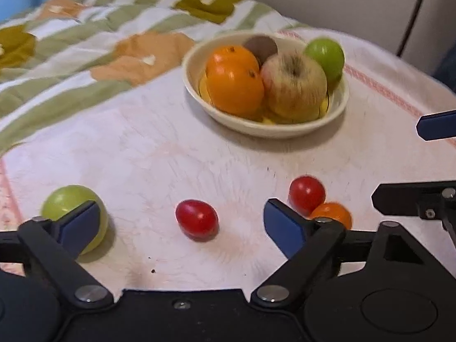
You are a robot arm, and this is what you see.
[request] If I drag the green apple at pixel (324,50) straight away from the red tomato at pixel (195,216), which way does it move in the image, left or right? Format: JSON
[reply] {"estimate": "right"}
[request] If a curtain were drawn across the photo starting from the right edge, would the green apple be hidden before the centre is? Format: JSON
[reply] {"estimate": "yes"}
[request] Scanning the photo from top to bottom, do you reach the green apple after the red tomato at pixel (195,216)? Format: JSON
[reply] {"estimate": "no"}
